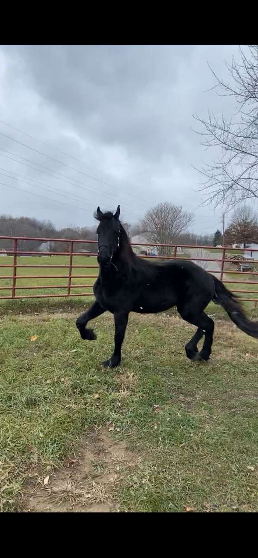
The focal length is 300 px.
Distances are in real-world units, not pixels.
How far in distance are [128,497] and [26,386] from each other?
5.61ft

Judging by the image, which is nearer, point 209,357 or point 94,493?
point 94,493

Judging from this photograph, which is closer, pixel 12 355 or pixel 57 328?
pixel 12 355

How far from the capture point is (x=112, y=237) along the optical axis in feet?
11.2

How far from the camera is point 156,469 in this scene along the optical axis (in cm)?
229

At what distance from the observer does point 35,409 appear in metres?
2.91

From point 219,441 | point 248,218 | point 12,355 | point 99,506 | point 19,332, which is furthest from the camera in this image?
point 248,218

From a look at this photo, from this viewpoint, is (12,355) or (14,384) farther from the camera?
(12,355)

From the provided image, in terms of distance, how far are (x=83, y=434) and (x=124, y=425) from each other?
40cm

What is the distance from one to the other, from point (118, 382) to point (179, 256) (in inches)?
362

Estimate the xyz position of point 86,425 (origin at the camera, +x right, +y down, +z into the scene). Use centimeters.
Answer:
(-40, 137, 279)

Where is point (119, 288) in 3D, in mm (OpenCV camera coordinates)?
(-120, 117, 3784)

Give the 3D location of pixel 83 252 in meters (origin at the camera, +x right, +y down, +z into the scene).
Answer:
(-1.44, -0.84, 9.39)

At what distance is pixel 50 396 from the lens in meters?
3.12

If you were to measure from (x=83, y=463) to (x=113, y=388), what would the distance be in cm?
112

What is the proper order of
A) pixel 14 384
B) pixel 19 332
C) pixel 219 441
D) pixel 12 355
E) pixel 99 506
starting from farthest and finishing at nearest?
1. pixel 19 332
2. pixel 12 355
3. pixel 14 384
4. pixel 219 441
5. pixel 99 506

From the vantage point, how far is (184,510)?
1964mm

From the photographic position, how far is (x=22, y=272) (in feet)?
75.9

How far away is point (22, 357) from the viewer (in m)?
4.10

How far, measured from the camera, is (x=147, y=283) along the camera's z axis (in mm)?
4035

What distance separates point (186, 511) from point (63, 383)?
1840 mm

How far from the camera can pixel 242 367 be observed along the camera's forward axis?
459 cm

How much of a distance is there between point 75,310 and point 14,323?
1841 mm
